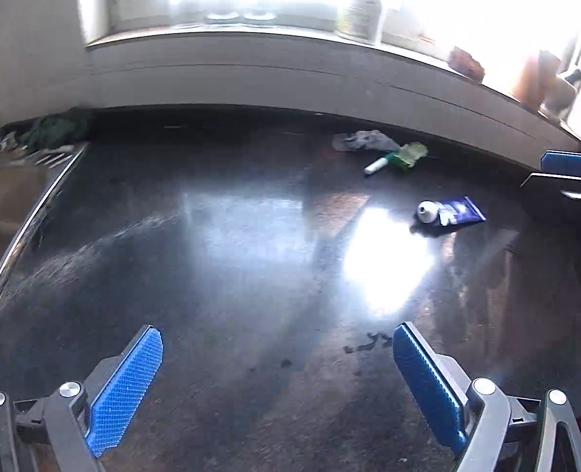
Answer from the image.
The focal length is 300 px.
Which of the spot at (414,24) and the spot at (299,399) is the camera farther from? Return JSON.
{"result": "spot at (414,24)"}
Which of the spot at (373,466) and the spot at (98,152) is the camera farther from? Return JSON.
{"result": "spot at (98,152)"}
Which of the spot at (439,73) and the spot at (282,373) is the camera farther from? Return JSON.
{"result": "spot at (439,73)"}
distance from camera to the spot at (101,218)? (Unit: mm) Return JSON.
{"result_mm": 324}
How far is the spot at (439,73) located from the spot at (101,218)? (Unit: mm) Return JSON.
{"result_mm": 568}
